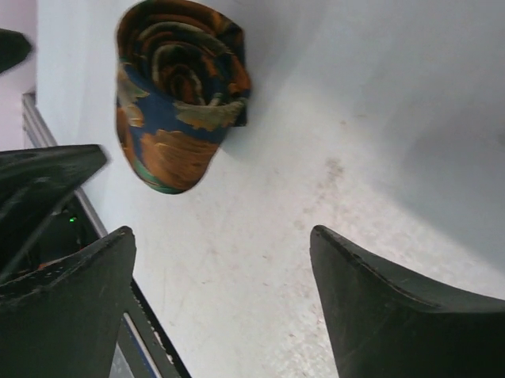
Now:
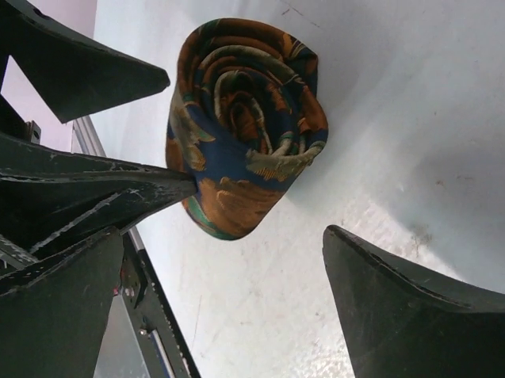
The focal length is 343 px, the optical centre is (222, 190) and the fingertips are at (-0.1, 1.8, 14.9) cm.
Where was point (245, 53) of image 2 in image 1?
[180, 29]
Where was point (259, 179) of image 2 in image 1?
[189, 129]
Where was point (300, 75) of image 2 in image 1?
[230, 47]
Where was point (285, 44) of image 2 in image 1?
[214, 21]
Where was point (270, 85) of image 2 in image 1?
[204, 57]
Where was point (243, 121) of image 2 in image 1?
[183, 90]
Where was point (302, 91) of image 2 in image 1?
[231, 60]
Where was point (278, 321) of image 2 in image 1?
[234, 272]
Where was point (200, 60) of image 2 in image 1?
[138, 33]
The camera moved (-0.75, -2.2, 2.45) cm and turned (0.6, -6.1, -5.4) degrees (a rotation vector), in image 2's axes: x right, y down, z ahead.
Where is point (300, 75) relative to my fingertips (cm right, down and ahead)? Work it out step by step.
Same point in image 1: (230, 47)
Lens distortion: small
Without the rotation = (230, 47) rotated by (-0.6, 6.1, 5.4) degrees = (280, 53)
Parallax in y = 53 − 75 = -22 px
Pixels from centre = 53 − 190 = -137 px
Depth = (focal length × move down − pixels from centre × move ahead) / parallax = (343 × (-2.2) − (-137) × 2.45) / (-22) = (-754.6 − (-335.65)) / (-22) = -418.95 / (-22) = 19.0 cm
Right of the camera = (x − centre x) × depth / focal length = (300 − 222) × 19.0 / 343 = 4.3 cm
Down from the camera = (y − centre y) × depth / focal length = (75 − 190) × 19.0 / 343 = -6.4 cm
From the fingertips = (right, down, depth) − fingertips = (4.3, -6.4, 19.0) − (-0.1, 1.8, 14.9) = (4.4, -8.2, 4.1) cm
Between the fingers? no
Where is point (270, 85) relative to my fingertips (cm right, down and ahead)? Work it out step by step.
Same point in image 1: (204, 57)
Lens distortion: small
Without the rotation = (204, 57) rotated by (-0.6, 6.1, 5.4) degrees = (253, 61)
Parallax in y = 61 − 85 = -24 px
Pixels from centre = 61 − 190 = -129 px
Depth = (focal length × move down − pixels from centre × move ahead) / parallax = (343 × (-2.2) − (-129) × 2.45) / (-24) = (-754.6 − (-316.05)) / (-24) = -438.55 / (-24) = 18.3 cm
Right of the camera = (x − centre x) × depth / focal length = (270 − 222) × 18.3 / 343 = 2.6 cm
Down from the camera = (y − centre y) × depth / focal length = (85 − 190) × 18.3 / 343 = -5.6 cm
From the fingertips = (right, down, depth) − fingertips = (2.6, -5.6, 18.3) − (-0.1, 1.8, 14.9) = (2.7, -7.4, 3.4) cm
Between the fingers? no
